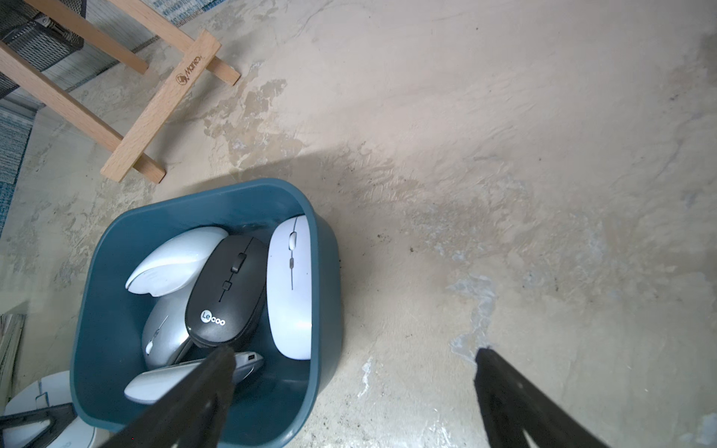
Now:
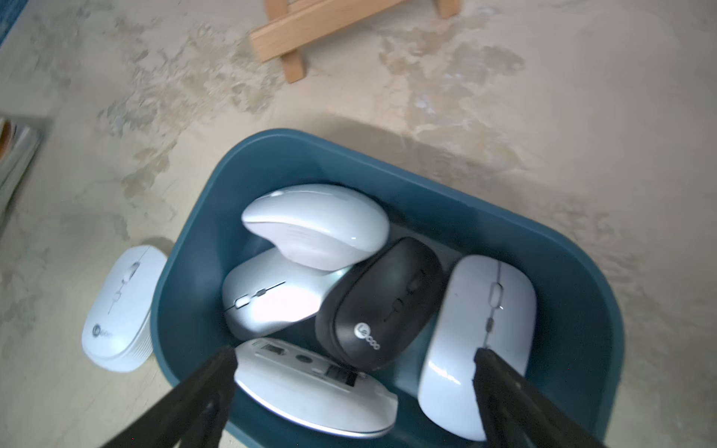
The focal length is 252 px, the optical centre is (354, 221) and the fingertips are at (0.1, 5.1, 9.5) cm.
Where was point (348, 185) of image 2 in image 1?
[194, 226]
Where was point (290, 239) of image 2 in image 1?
[152, 282]
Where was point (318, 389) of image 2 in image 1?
[180, 372]
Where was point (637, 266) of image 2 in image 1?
[394, 164]
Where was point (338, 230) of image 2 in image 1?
[175, 257]
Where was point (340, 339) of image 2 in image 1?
[194, 331]
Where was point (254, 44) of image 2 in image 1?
[106, 175]
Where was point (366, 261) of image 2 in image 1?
[203, 267]
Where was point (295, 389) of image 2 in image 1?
[163, 380]
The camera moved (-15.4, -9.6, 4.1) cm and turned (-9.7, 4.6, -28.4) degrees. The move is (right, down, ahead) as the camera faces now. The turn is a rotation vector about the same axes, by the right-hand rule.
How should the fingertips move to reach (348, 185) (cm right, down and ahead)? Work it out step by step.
Match in image 1: (194, 226)
Lens distortion: small
Without the rotation = (194, 226) rotated by (9.7, -4.6, 28.4) degrees = (188, 94)
Shift in x = 188 - 348 = -160 px
Pixels from centre = 188 - 354 = -166 px
Depth = (focal length * move right - pixels from centre * move ahead) / shift = (252 * (-15.4) - (-166) * 4.1) / (-160) = (-3880.8 - (-680.6)) / (-160) = -3200.2 / (-160) = 20.0 cm
Right of the camera ≈ -0.5 cm
Down from the camera ≈ -2.7 cm
From the fingertips = (right, down, depth) - fingertips = (-0.5, -2.7, 20.0) - (0.1, 5.1, 9.5) = (-0.6, -7.8, 10.5) cm
Between the fingers? no
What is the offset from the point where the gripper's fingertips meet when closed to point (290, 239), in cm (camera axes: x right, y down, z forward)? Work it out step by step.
Match in image 1: (152, 282)
Lens distortion: small
Without the rotation = (152, 282) rotated by (9.7, -4.6, 28.4) degrees = (121, 127)
Shift in x = 121 - 290 = -169 px
Pixels from centre = 121 - 354 = -233 px
Depth = (focal length * move right - pixels from centre * move ahead) / shift = (252 * (-15.4) - (-233) * 4.1) / (-169) = (-3880.8 - (-955.3)) / (-169) = -2925.5 / (-169) = 17.3 cm
Right of the camera = (x - centre x) * depth / focal length = (290 - 354) * 17.3 / 252 = -4.4 cm
Down from the camera = (y - centre y) * depth / focal length = (239 - 221) * 17.3 / 252 = 1.2 cm
From the fingertips = (right, down, depth) - fingertips = (-4.4, 1.2, 17.3) - (0.1, 5.1, 9.5) = (-4.5, -3.9, 7.8) cm
Between the fingers? no
